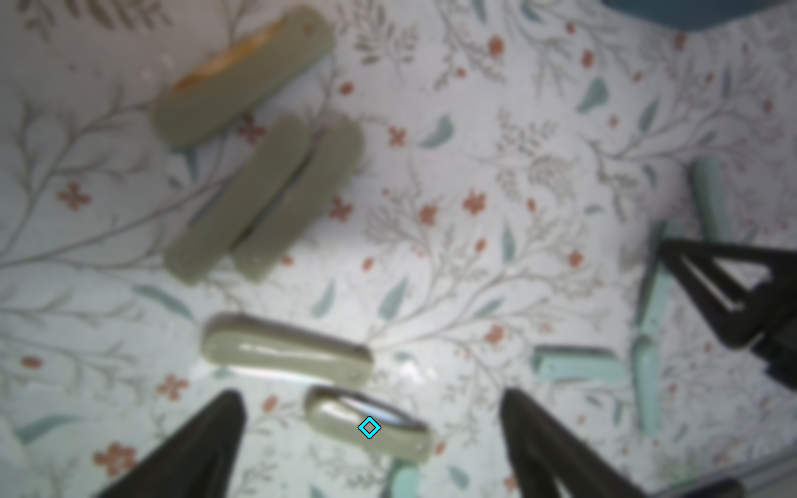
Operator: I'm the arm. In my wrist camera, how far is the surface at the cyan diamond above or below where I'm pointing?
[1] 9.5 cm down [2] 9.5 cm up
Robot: 1
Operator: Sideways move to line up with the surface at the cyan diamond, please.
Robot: 0.6 cm left
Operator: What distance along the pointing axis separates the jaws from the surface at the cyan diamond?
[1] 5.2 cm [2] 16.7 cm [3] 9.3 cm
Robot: 1
